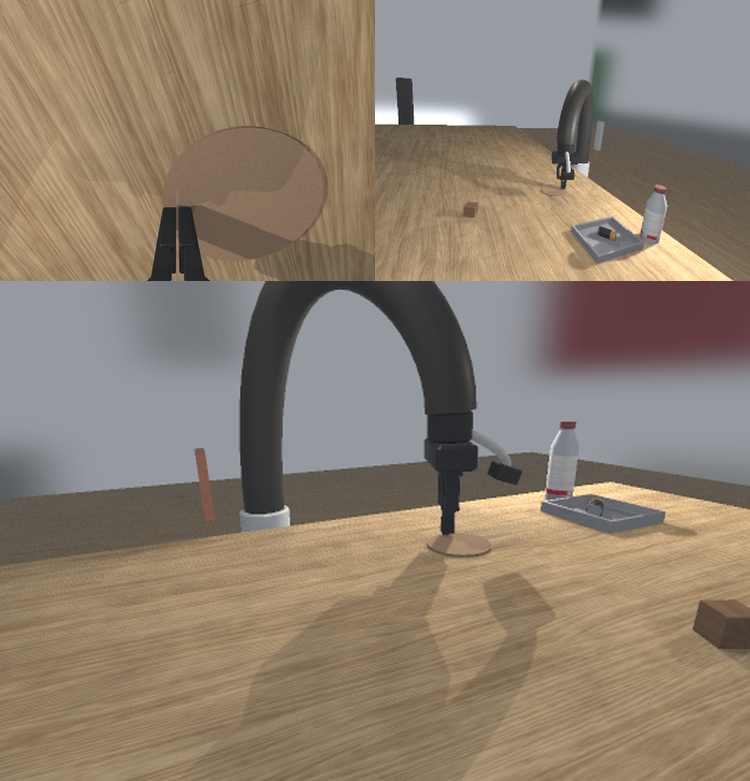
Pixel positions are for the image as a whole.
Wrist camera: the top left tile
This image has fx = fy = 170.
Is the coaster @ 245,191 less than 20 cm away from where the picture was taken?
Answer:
yes
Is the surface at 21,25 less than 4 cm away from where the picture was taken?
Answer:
no
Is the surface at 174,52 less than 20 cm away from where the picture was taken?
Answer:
yes
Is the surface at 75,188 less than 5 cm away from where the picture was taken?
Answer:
no
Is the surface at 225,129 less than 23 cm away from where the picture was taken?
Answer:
yes
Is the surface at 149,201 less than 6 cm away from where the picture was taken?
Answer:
no
